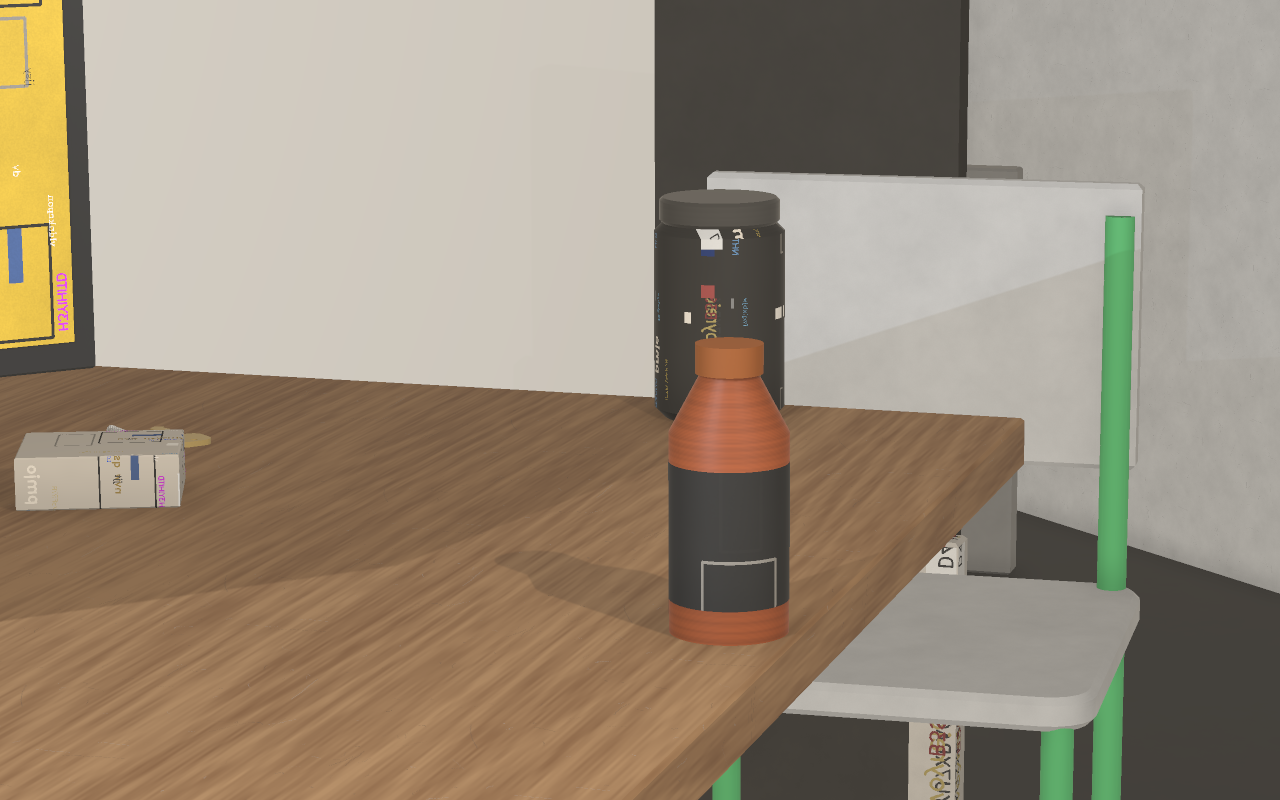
Q: I want to know how far the box @ (x=100, y=470) is from the bottle @ (x=729, y=502).
A) 0.75 meters
B) 0.42 meters
A: B) 0.42 meters
Q: How far away does the bottle @ (x=729, y=502) sit from the point where this was shot?
A) 2.38 meters
B) 1.40 meters
C) 4.04 meters
D) 0.82 meters
A: B) 1.40 meters
Q: Tell me how far into the scene the jar @ (x=716, y=284) sits, measured from the camera.
A) 19.49 meters
B) 8.92 meters
C) 1.87 meters
D) 4.08 meters
A: C) 1.87 meters
Q: Of the two, the spot at (x=78, y=476) and the spot at (x=720, y=42), which is closest to the camera?
A) the spot at (x=78, y=476)
B) the spot at (x=720, y=42)
A: A) the spot at (x=78, y=476)
Q: How far does the box @ (x=100, y=470) lie from the point of view of this shot?
A) 2.88 meters
B) 1.67 meters
A: B) 1.67 meters
